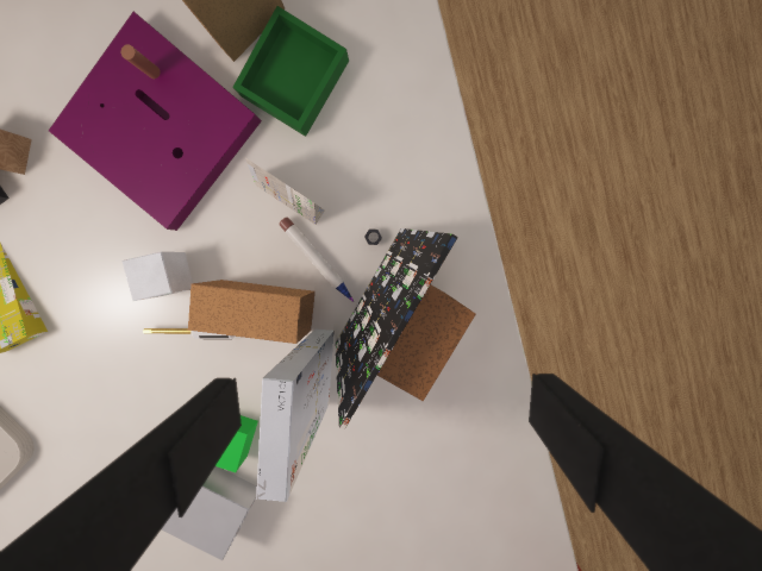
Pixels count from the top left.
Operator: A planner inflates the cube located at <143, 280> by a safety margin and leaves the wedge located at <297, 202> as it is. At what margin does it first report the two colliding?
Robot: about 10.6 cm
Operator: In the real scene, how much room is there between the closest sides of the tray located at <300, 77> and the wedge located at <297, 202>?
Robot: about 5.2 cm
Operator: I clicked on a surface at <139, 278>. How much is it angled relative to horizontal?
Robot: about 0°
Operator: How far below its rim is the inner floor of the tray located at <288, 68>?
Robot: about 1.5 cm
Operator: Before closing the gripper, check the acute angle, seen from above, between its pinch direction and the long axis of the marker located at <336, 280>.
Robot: about 50°
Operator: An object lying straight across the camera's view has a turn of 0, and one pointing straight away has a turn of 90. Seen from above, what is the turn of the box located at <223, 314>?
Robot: about 7°
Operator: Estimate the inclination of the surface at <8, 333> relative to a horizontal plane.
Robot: about 12°
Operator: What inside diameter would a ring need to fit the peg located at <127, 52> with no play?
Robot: about 1.3 cm
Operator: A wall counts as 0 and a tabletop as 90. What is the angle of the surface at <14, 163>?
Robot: about 0°
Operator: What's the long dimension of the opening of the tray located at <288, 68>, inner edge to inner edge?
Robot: about 7.6 cm
